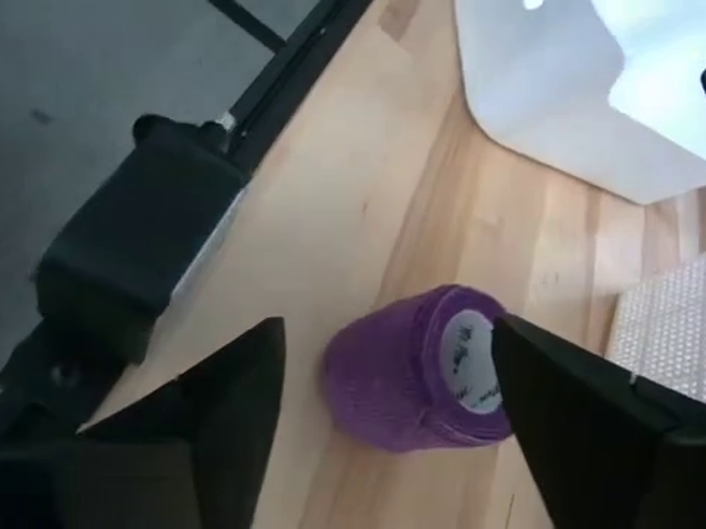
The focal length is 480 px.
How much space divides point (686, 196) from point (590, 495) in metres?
0.392

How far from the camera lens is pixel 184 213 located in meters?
0.102

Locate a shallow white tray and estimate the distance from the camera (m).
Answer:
[606,88], 0.217 m

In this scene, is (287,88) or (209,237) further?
(287,88)

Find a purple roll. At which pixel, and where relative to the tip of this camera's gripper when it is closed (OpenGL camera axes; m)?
(418, 366), offset (0.006, -0.008, -0.016)

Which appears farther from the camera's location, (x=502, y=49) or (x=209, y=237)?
(x=502, y=49)

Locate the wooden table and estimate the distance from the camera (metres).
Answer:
(372, 191), 0.206 metres

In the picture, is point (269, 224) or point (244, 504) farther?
point (269, 224)

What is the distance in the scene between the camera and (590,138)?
0.255 m

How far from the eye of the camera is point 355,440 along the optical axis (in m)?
0.165

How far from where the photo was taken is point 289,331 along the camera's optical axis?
0.166 meters

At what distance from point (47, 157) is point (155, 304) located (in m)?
0.975

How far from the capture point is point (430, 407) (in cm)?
12.3

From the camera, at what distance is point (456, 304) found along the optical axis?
5.42 inches

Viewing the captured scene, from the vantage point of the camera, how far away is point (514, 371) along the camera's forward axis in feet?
0.319

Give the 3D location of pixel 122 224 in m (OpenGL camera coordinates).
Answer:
(-0.046, 0.008, -0.096)

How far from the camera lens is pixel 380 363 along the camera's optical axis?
139 mm

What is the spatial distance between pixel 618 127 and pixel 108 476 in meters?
0.272

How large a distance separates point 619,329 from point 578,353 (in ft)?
0.622

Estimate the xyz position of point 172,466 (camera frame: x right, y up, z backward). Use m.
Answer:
(-0.020, -0.022, -0.053)
